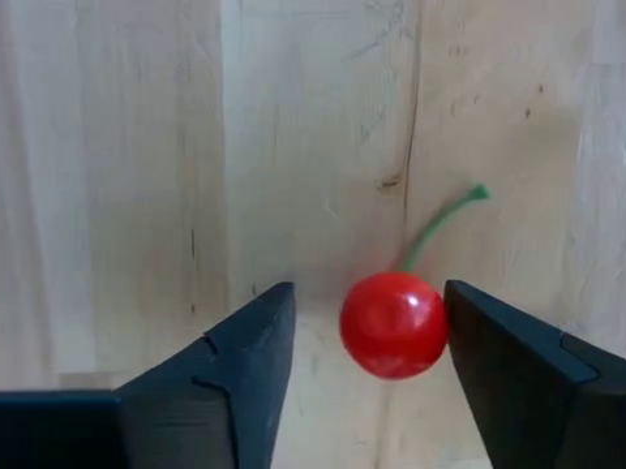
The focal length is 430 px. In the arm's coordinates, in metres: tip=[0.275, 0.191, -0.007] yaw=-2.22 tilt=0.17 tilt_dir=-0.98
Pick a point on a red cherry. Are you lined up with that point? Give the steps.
Red cherry: pixel (393, 323)
Going straight down, the gripper lands at: (379, 305)
Error right in the image ≈ 0.000 m
Error up in the image ≈ 0.001 m
Image right, in the arm's axes = (cos(yaw), sin(yaw)) = (cos(-2.22), sin(-2.22)) = (-0.605, -0.797)
Image up, in the arm's axes = (-sin(yaw), cos(yaw)) = (0.797, -0.605)
Move = error right * image right + error up * image up = 0.000 * (-0.605, -0.797) + 0.001 * (0.797, -0.605) = (0.001, -0.001) m
Goal = tip + move = (0.275, 0.191) + (0.001, -0.001) = (0.276, 0.190) m
Distance to move = sqrt(0.001^2 + (-0.001)^2) = 0.001 m
Lined up (within 0.02 m)? 0.001 < 0.02, so yes
